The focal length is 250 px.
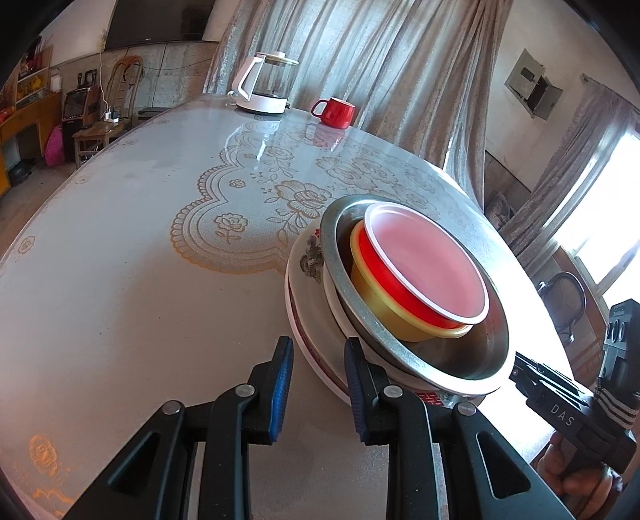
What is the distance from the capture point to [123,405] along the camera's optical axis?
9.3 centimetres

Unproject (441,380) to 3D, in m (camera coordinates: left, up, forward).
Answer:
(-0.056, -0.046, 0.095)

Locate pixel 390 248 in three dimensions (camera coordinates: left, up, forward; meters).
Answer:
(-0.058, 0.025, 0.192)

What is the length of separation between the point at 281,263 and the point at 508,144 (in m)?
2.935

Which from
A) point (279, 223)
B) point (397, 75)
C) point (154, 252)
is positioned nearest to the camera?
point (154, 252)

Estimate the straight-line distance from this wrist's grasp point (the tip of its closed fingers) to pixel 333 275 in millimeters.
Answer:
40

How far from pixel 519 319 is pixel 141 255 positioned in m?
0.533

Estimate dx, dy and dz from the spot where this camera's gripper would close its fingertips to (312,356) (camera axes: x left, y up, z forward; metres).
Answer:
(0.003, -0.007, -0.002)

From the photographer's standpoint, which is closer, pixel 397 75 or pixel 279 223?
pixel 279 223

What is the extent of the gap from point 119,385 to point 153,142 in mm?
361

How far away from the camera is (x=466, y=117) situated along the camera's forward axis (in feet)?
4.388

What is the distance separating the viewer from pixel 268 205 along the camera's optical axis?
256 mm

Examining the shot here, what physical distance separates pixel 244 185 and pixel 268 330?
187 mm

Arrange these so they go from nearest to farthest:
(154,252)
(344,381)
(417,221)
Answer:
(344,381), (154,252), (417,221)

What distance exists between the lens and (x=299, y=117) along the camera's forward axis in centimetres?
59.2

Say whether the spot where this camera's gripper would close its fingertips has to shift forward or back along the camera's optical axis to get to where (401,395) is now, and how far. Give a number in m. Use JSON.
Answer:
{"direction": "back", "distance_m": 0.057}

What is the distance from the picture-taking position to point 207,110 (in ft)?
1.439

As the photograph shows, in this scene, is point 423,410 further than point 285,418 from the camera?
No

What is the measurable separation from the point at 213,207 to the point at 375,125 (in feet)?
6.046

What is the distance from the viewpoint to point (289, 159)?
1.181ft

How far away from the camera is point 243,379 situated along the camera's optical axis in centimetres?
13.6

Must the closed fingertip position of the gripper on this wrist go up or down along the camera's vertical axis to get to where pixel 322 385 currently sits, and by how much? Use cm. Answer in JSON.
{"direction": "down", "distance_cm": 3.5}

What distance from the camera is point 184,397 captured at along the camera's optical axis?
115 mm

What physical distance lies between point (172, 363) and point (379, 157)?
617mm

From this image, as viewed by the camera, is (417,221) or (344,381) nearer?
(344,381)

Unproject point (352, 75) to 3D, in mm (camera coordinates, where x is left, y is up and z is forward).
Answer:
(-244, 1458, 1290)

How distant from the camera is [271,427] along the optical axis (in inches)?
2.56
